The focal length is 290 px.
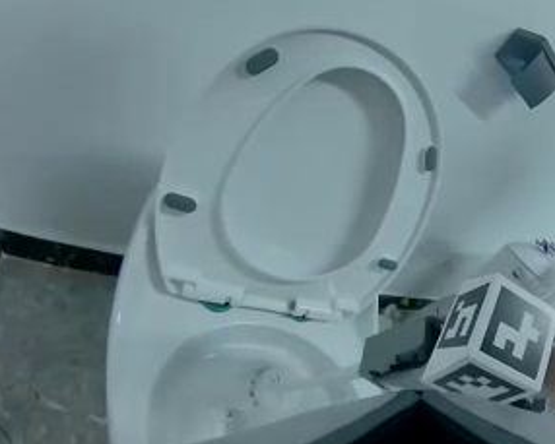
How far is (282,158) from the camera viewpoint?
409 mm

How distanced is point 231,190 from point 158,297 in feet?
0.633

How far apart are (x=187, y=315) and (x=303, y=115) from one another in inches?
12.82

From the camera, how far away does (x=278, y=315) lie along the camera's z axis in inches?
19.82

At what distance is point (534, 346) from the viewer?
130 mm

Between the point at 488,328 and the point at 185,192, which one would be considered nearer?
the point at 488,328

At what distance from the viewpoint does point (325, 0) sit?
0.531 metres

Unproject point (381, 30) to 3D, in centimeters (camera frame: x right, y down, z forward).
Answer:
(18.8, -42.5, 55.8)

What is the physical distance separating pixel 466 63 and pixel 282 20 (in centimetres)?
44.8

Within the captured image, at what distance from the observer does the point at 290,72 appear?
0.342m

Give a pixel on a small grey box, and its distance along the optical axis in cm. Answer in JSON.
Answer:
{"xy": [530, 64], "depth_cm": 46.8}

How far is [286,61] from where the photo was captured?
33.5cm

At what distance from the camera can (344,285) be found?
1.591 feet

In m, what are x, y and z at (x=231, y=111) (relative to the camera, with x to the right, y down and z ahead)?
(-0.057, -0.126, 0.355)

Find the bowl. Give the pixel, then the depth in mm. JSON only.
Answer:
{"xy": [212, 379], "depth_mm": 487}

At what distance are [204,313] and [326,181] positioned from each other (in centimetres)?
27.0

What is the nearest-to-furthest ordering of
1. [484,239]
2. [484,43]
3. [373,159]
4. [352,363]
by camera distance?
[373,159] → [352,363] → [484,43] → [484,239]

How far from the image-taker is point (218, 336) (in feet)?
1.549

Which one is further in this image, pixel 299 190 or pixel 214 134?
pixel 299 190
